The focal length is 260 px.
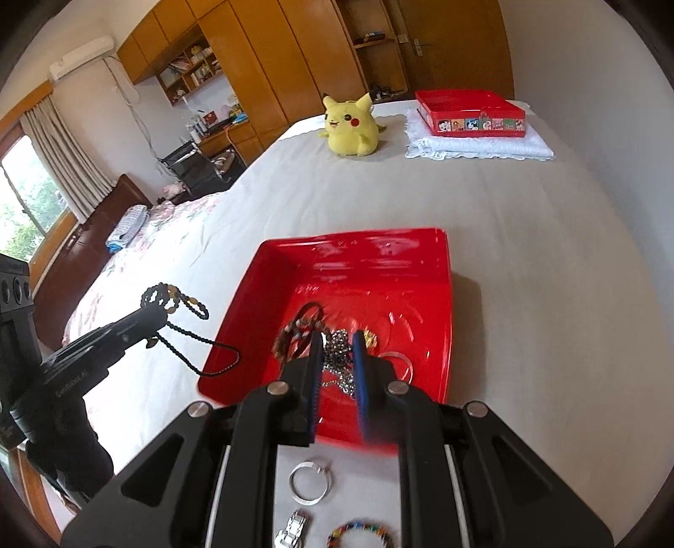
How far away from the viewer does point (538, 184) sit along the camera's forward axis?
0.35 meters

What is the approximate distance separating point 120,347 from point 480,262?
1.245 ft

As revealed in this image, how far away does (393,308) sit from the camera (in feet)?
1.00

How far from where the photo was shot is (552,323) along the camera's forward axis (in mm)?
217

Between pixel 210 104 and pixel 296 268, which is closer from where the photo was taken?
pixel 296 268

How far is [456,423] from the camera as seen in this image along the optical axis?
0.07 metres

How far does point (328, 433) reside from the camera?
23.5cm

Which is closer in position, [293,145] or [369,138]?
[369,138]

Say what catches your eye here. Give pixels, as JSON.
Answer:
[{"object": "beaded bracelet", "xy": [290, 333]}, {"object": "silver ring", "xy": [309, 483]}, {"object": "silver chain", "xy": [337, 358]}, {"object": "bangle", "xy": [398, 358]}, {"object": "metal watch", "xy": [292, 531]}, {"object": "necklace", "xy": [197, 350]}]

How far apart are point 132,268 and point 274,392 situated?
2.05 meters

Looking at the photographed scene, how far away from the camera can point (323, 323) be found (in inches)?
12.56

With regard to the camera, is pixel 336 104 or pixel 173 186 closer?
pixel 336 104

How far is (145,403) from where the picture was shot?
1.067 ft

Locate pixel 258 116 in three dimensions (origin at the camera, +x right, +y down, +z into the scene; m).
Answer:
(-0.706, -1.437, 1.911)

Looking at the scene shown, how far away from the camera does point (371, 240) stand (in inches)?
12.19

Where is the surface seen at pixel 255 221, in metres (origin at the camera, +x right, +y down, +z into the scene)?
(-0.180, -0.121, 0.535)

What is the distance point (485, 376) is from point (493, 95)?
0.76m

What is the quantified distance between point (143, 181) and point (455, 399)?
121.07 inches
